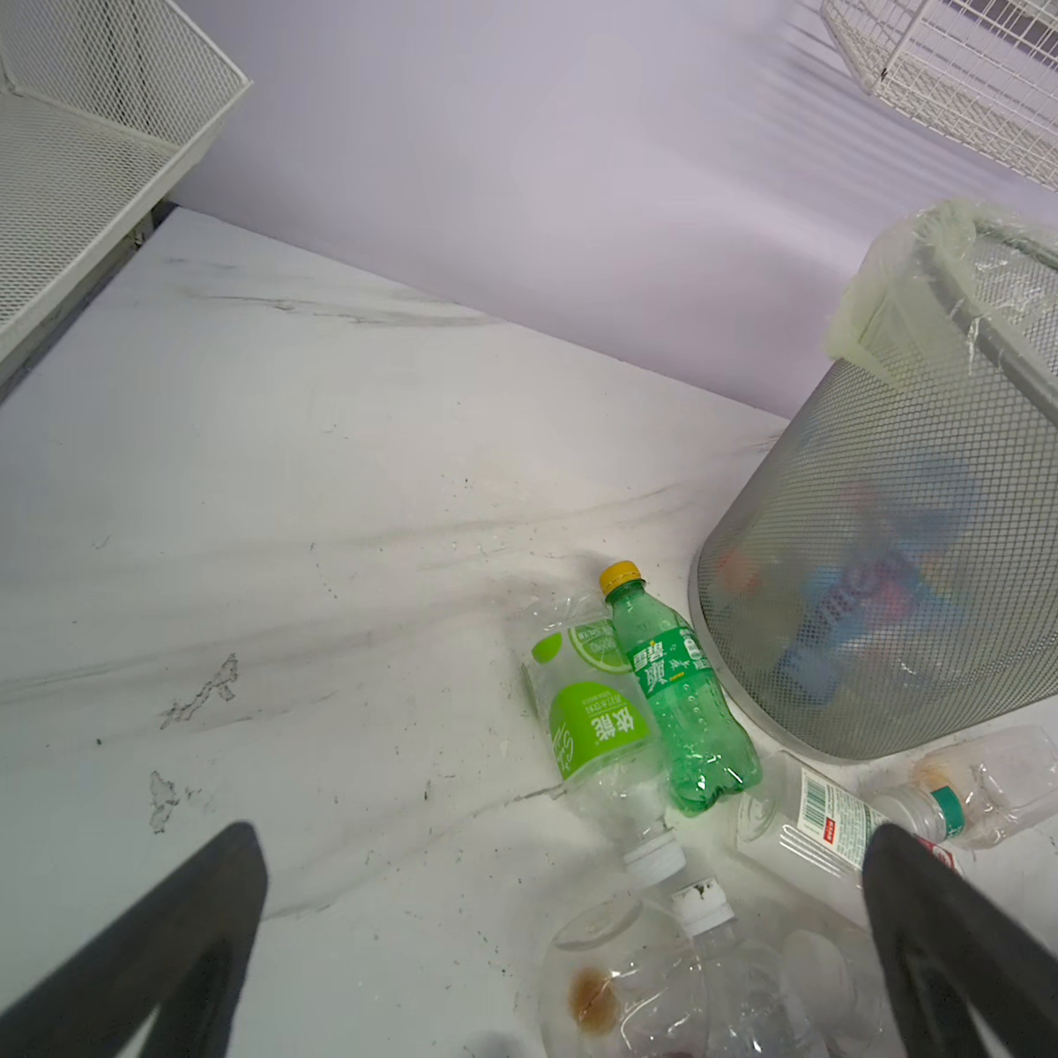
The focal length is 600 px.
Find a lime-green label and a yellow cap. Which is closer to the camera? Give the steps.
Lime-green label: at (594, 718), depth ≈ 34.2 cm
Yellow cap: at (623, 570), depth ≈ 43.2 cm
Comparison: 34.2 < 43.2
Answer: lime-green label
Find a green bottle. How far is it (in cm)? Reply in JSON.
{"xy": [711, 758], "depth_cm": 36.1}
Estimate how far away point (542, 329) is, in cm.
66.1
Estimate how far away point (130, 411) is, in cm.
41.1
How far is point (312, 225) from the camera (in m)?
0.584
